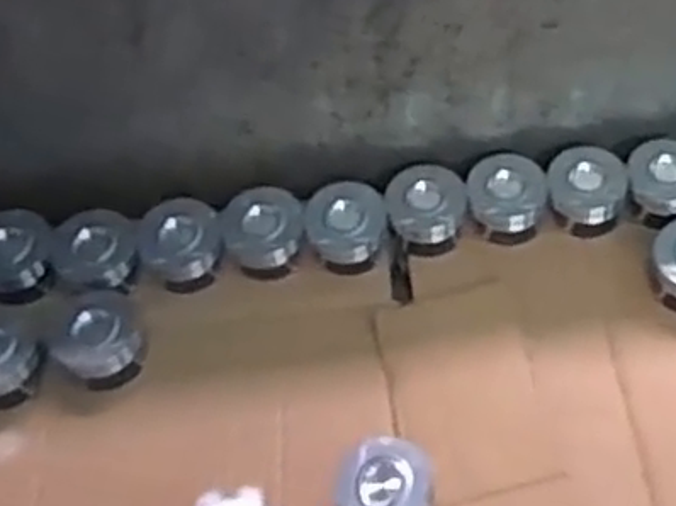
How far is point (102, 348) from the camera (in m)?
0.858
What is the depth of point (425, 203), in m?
0.925
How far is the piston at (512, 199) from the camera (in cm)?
94.7
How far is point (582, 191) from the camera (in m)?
0.933
